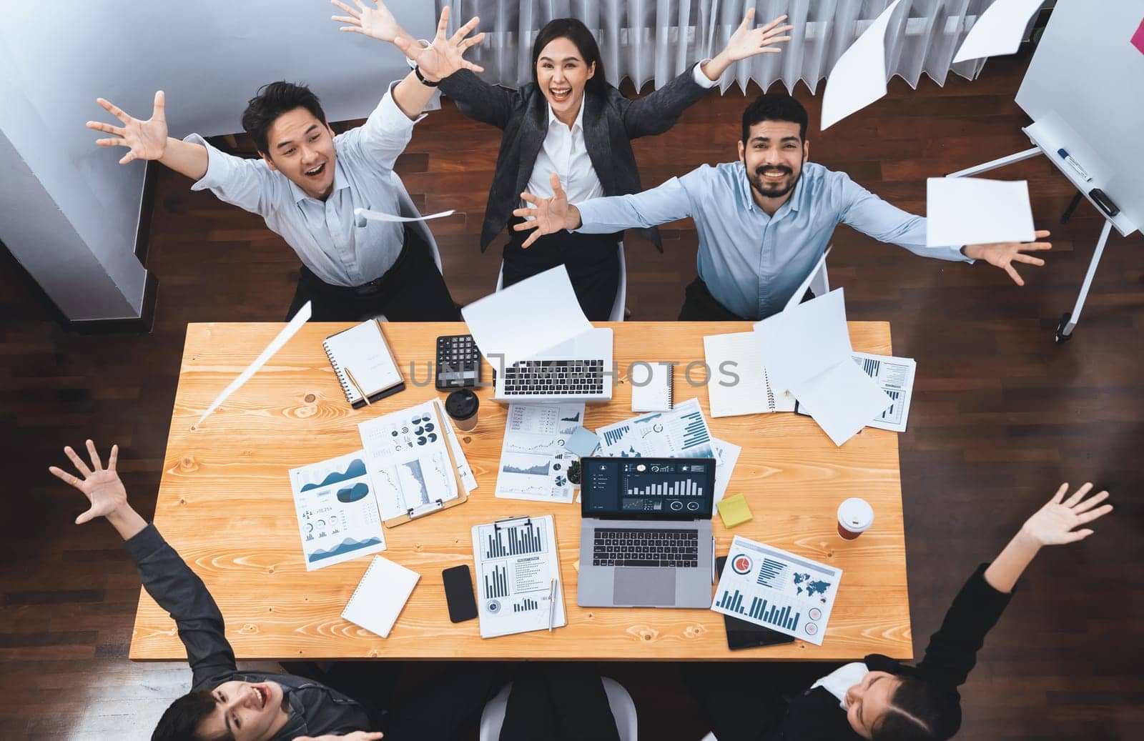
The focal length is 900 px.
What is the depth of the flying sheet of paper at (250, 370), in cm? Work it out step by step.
Edge pixels: (311, 307), (194, 430)
Actual size parallel to the image plane ≈ 42.1 cm
Apparent size = sqrt((311 - 194)^2 + (430 - 307)^2) = 170 px
Distance = focal length * actual size / apparent size = 900 * 42.1 / 170 = 222.9 cm
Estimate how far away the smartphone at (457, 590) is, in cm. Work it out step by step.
Edge pixels: (454, 566), (464, 621)
Actual size parallel to the image plane ≈ 12.6 cm
Apparent size = sqrt((464 - 454)^2 + (621 - 566)^2) = 56 px
Distance = focal length * actual size / apparent size = 900 * 12.6 / 56 = 202.5 cm
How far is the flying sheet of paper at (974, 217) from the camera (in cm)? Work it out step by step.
Edge pixels: (926, 212), (1032, 212)
Actual size parallel to the image plane ≈ 25.2 cm
Apparent size = 1032 - 926 = 106 px
Distance = focal length * actual size / apparent size = 900 * 25.2 / 106 = 214.0 cm
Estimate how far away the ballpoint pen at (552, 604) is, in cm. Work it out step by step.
Edge pixels: (554, 579), (550, 631)
Actual size parallel to the image plane ≈ 11.7 cm
Apparent size = sqrt((554 - 550)^2 + (631 - 579)^2) = 52 px
Distance = focal length * actual size / apparent size = 900 * 11.7 / 52 = 202.5 cm
